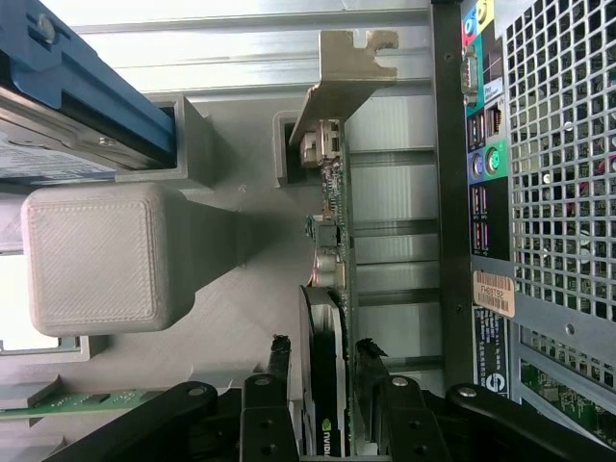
Q: Depth check: is the spot at (78,131) in front of the spot at (49,218) from the camera's point of view? Answer yes or no.
A: No.
Q: I need the actual distance from the spot at (588,31) to the gpu at (327,303), not the on-screen one. Tell me briefly.
A: Looks like 12.0 cm.
Q: How far is the gpu at (327,303) from me, looking through this camera? Tell me briefly.
A: It's 13.9 cm away.
Q: For the spot at (488,298) and the spot at (588,31), which is farther from the camera? Tell me briefly.
A: The spot at (488,298) is the farther one.
Q: How far is the spot at (488,298) to the spot at (78,131)? Tell me briefly.
A: Estimated: 18.2 cm.
Q: Range to the spot at (60,32)? Tell me briefly.
A: It's 9.0 cm away.
